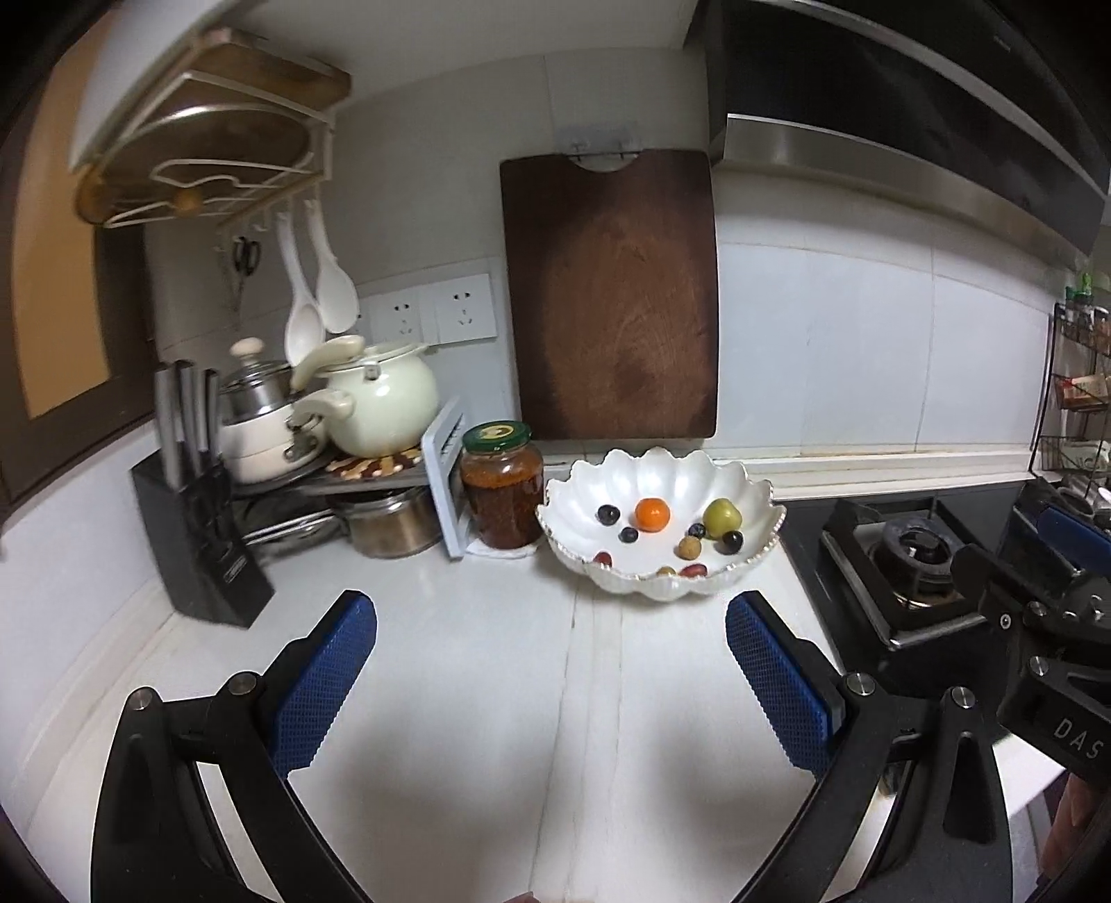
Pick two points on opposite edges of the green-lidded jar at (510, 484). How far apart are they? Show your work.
Real size ≈ 9.4 cm
Endpoints: (464, 484), (543, 484)
Apparent size = 543 - 464 = 79 px
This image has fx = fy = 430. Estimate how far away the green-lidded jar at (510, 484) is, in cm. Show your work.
Depth = focal length · real size / apparent size = 430 · 9.4 / 79 = 51.2 cm
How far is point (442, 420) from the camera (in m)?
0.48
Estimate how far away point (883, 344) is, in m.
0.48
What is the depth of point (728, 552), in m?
0.45
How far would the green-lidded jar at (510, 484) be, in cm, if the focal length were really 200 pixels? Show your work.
Depth = focal length · real size / apparent size = 200 · 9.4 / 79 = 23.8 cm
